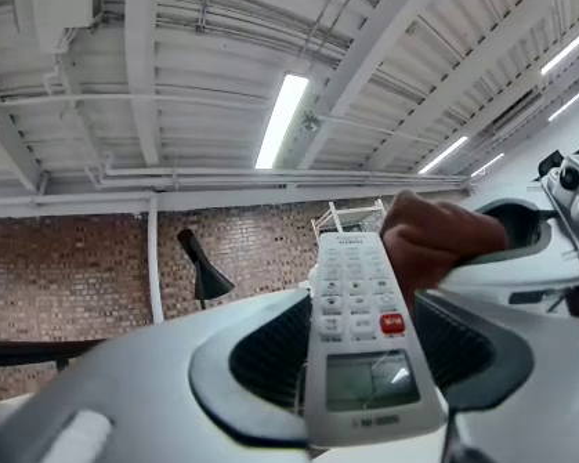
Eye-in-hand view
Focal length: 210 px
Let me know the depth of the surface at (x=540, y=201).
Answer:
Maybe 0.08 metres.
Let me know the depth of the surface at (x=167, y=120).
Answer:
Maybe 2.09 metres.
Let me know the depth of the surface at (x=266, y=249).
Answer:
Maybe 2.89 metres.
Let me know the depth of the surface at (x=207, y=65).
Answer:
Maybe 1.58 metres.
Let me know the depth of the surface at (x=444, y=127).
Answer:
Maybe 2.90 metres.
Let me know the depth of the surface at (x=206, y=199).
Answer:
Maybe 2.87 metres.
